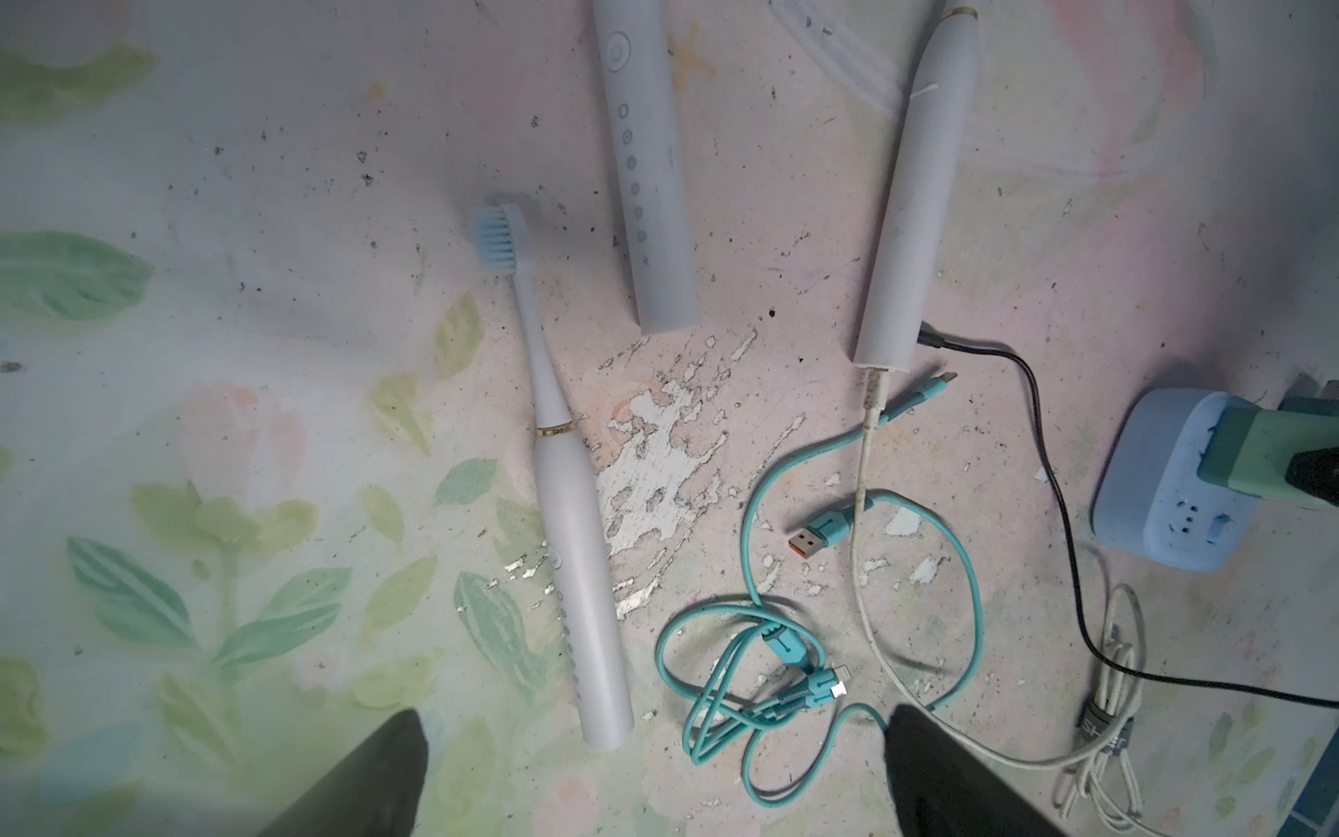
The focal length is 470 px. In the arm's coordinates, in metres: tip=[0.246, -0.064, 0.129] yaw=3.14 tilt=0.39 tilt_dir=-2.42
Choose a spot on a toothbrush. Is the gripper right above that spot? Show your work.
Toothbrush: pixel (565, 475)
Going straight down, the gripper lands at: (581, 533)
Offset right in the picture: about -0.005 m
Offset up in the picture: about 0.022 m
Picture right, in the arm's axes = (cos(yaw), sin(yaw)) = (cos(3.14), sin(3.14)) = (-1.000, 0.002)
Picture up, in the arm's axes = (-sin(yaw), cos(yaw)) = (-0.002, -1.000)
Move = offset right * picture right + offset up * picture up = -0.005 * (-1.000, 0.002) + 0.022 * (-0.002, -1.000) = (0.005, -0.022) m
Goal = tip + move = (0.246, -0.064) + (0.005, -0.022) = (0.251, -0.086) m
Length of the move = sqrt(0.005^2 + (-0.022)^2) = 0.023 m
Lined up (within 0.02 m)? 0.023 >= 0.02, so no
